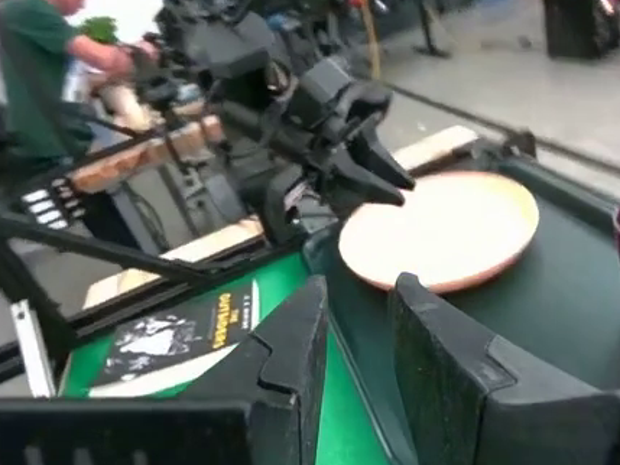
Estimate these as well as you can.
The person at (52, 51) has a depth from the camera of 6.7 ft.
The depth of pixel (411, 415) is 0.3 ft.
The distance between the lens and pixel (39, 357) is 2.1 ft.
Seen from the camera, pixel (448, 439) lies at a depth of 0.2 ft.
